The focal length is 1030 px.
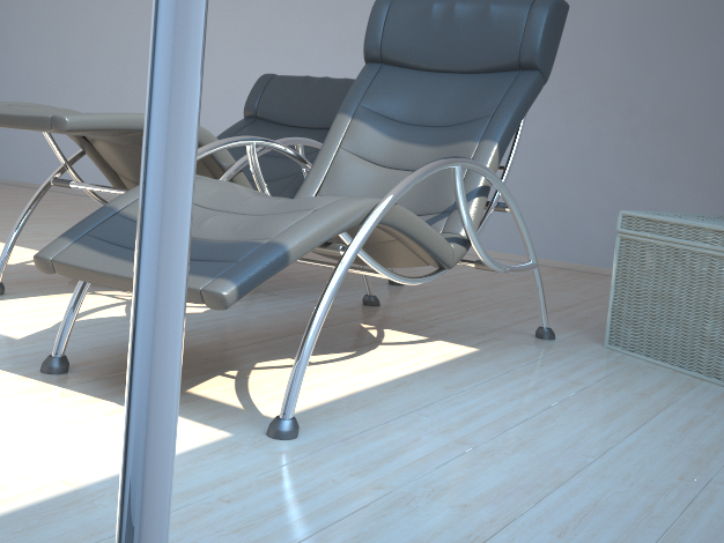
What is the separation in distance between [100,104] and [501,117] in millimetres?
5153

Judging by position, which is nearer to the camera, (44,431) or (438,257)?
(44,431)

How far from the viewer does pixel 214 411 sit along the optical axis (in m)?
2.56

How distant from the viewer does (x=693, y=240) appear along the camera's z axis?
3.47 m

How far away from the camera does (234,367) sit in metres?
3.02

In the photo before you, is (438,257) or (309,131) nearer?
(438,257)

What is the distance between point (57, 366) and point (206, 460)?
76cm

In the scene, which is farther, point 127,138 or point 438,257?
point 127,138

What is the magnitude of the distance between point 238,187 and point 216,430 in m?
0.86

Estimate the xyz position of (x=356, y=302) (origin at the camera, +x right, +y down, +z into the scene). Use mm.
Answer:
(-22, 127, 4314)

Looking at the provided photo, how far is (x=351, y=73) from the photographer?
22.0 ft

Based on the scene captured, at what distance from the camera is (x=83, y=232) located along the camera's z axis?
264 centimetres

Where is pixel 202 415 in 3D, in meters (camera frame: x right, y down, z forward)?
(-0.39, 0.35, 2.52)

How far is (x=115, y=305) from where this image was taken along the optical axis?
149 inches

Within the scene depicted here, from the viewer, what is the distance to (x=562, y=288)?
17.3ft

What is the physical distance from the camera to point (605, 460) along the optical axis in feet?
8.07

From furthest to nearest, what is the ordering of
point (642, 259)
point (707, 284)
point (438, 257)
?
point (642, 259) → point (707, 284) → point (438, 257)

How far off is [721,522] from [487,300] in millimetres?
2561

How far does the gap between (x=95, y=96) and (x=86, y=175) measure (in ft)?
2.04

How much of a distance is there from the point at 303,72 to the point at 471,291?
2.64 meters

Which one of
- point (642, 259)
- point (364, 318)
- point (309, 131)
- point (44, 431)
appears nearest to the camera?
point (44, 431)

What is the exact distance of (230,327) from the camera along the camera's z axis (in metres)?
3.58

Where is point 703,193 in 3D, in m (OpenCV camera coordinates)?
(1.87, -0.43, 5.63)
